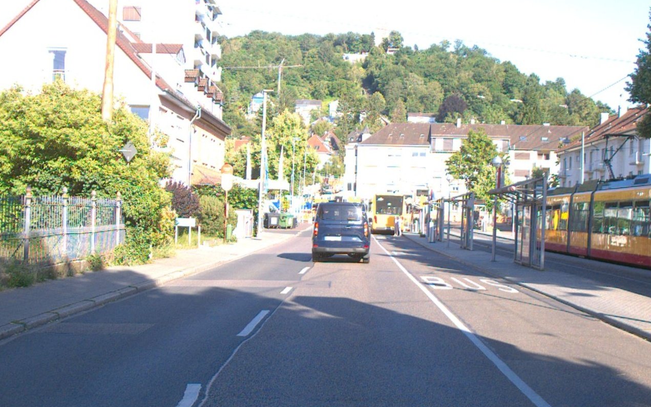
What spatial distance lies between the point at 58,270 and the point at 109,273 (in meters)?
2.59

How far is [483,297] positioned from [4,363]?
10.4 metres

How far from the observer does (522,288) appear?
65.3ft

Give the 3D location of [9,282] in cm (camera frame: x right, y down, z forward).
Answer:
(-551, 131, 1424)

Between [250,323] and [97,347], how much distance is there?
289 cm

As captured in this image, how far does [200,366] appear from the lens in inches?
335

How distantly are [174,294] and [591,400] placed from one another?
418 inches

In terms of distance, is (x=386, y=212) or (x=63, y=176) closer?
(x=63, y=176)

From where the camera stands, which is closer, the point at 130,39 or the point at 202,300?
the point at 202,300

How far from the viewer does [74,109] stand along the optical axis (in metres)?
21.9

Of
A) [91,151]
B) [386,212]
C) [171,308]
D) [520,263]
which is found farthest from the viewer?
[386,212]

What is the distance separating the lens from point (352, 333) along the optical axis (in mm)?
11218

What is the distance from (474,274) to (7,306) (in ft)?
50.8

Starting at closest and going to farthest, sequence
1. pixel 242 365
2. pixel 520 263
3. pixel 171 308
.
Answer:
pixel 242 365 → pixel 171 308 → pixel 520 263

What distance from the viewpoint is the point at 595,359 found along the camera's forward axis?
31.5 ft

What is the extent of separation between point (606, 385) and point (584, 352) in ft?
7.04

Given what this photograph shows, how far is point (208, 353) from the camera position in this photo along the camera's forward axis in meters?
9.40

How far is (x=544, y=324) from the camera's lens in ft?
42.0

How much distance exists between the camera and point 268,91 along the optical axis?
166 feet

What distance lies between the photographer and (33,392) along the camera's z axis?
7322mm

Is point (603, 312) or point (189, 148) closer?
point (603, 312)

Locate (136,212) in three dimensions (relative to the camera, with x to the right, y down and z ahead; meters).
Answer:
(-5.03, 0.23, 21.86)

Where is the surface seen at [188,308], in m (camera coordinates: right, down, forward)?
(-2.30, 1.69, 13.83)
